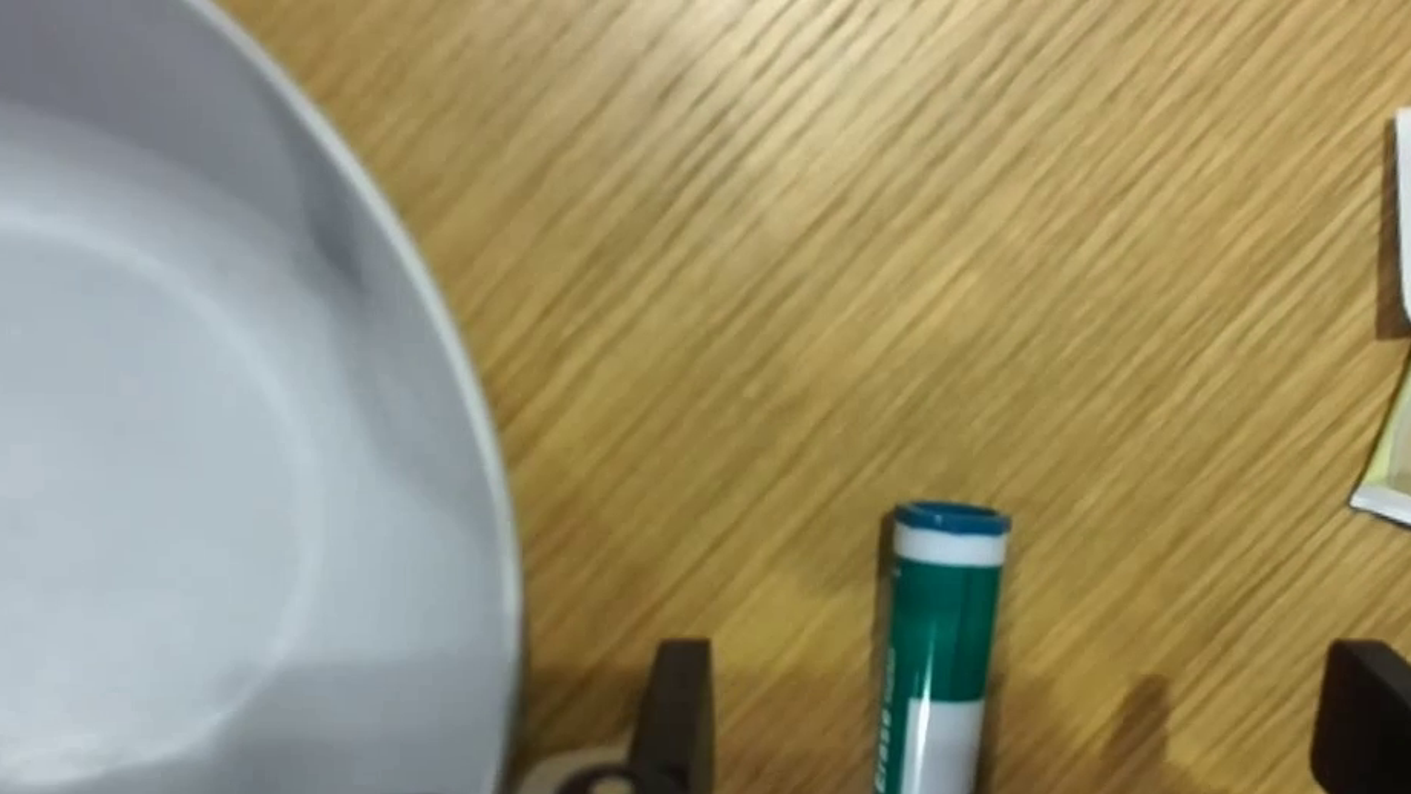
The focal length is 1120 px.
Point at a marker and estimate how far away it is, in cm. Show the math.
Position in the image: (952, 538)
Opposite edges: (880, 709), (980, 722)
Size in the image = √((980 − 880)² + (722 − 709)²) = 101 px
Actual size ≈ 1.7 cm
Distance from the camera = focal length × actual size ÷ size in the image = 1120 × 1.7 ÷ 101 = 18.9 cm
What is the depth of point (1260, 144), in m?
0.193
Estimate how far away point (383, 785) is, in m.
0.161
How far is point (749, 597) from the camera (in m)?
0.195
